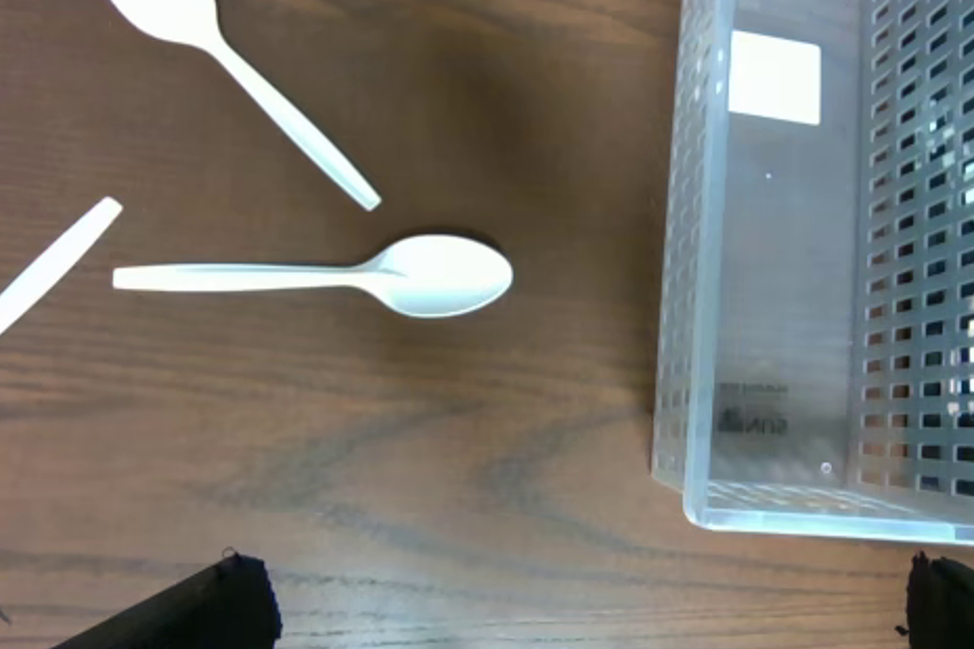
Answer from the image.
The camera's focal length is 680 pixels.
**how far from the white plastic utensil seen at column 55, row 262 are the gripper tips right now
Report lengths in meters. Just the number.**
0.297

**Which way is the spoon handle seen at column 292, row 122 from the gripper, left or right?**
left

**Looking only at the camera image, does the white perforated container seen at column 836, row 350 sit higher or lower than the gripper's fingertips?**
higher

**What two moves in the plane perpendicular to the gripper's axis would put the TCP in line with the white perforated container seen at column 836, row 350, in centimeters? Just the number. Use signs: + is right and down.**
[12.9, 7.8]

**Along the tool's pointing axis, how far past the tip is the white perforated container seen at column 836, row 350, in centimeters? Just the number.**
24.2

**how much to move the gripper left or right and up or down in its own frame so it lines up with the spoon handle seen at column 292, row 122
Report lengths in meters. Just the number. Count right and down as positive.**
[-0.131, -0.032]

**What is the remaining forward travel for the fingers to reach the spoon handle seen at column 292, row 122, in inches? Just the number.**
9.8

